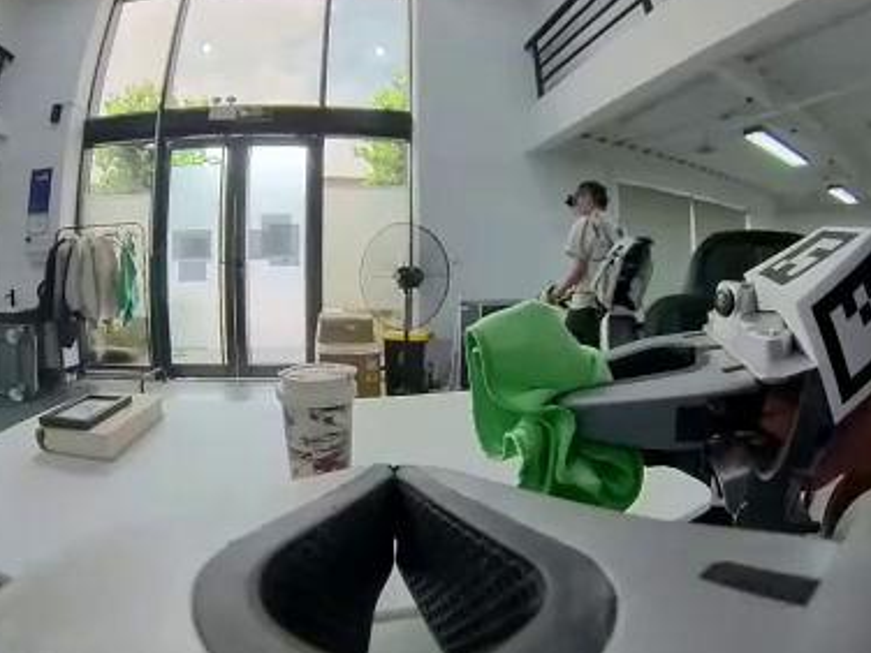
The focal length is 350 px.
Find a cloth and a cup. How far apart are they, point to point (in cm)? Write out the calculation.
Cloth: at (536, 404), depth ≈ 17.4 cm
Cup: at (318, 417), depth ≈ 34.4 cm
Difference in the image plane ≈ 16.6 cm
Depth difference = 34.4 - 17.4 = 17.0 cm
Distance = √(difference in the image plane² + depth difference²) = √(16.6² + 17.0²) = 23.8 cm
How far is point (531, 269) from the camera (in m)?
3.43
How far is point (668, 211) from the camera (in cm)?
383.3
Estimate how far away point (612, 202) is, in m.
3.64
